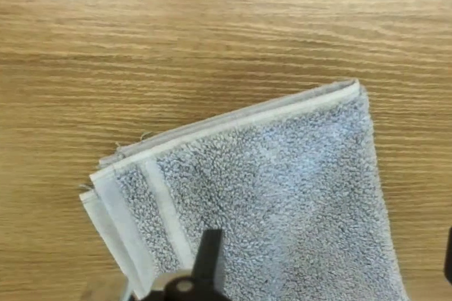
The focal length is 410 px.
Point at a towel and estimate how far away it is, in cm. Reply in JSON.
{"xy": [260, 172], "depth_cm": 24.4}
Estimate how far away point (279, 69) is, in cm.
25.3
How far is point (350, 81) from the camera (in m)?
0.250
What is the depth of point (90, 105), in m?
0.245
